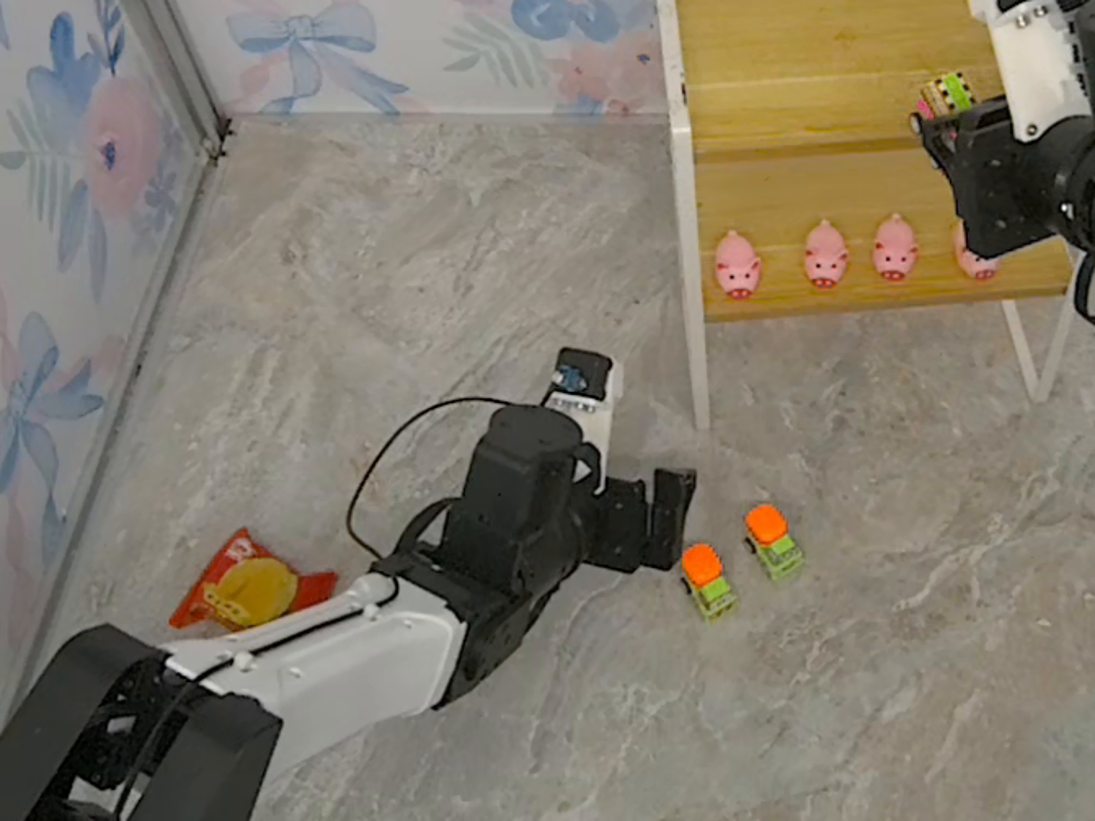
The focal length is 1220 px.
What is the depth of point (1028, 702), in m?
0.87
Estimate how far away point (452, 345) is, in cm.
106.2
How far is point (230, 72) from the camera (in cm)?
121.2
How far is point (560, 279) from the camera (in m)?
1.11
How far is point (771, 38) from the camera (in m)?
0.82
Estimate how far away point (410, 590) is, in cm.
64.9
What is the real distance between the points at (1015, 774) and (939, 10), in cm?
52.8
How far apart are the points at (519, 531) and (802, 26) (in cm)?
37.7
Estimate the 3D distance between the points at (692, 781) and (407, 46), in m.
0.72
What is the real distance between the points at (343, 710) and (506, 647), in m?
0.15
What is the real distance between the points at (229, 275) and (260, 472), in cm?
21.6
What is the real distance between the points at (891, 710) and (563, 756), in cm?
23.3
